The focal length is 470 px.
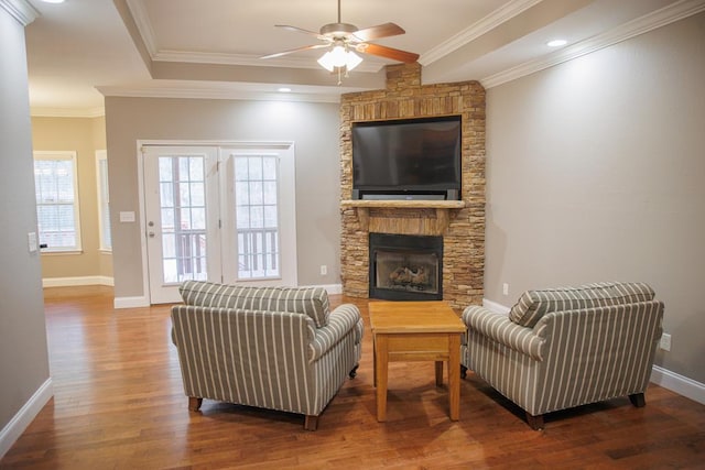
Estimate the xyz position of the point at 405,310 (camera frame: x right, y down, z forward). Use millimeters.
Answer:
(368, 523, 3232)

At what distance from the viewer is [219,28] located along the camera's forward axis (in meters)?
4.31

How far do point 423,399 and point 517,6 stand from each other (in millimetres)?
3085

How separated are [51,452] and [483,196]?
4513 mm

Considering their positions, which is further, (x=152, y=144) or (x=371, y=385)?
(x=152, y=144)

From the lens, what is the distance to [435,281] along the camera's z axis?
5.80m

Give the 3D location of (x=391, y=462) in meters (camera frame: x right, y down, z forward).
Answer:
(0.21, 1.21, 2.49)

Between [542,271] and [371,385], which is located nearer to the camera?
[371,385]

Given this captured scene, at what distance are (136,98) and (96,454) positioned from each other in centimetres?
431

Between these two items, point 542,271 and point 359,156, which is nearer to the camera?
point 542,271

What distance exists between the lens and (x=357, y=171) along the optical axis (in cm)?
597

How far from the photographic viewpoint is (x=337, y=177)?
6.33 meters

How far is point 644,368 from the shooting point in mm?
2953

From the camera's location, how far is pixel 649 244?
343cm

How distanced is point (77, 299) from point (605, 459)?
6408 mm

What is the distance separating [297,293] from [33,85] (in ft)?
15.4

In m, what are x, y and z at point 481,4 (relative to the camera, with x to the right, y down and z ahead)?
(1.05, -1.86, 3.80)

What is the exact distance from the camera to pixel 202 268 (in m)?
6.01

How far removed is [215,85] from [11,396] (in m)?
3.85

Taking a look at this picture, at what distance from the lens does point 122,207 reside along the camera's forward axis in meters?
5.74

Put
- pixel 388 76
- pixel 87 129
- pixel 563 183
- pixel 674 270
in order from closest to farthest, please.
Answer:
pixel 674 270 < pixel 563 183 < pixel 388 76 < pixel 87 129

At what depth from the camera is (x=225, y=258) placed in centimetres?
605

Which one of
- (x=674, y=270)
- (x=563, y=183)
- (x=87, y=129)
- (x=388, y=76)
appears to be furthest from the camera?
(x=87, y=129)
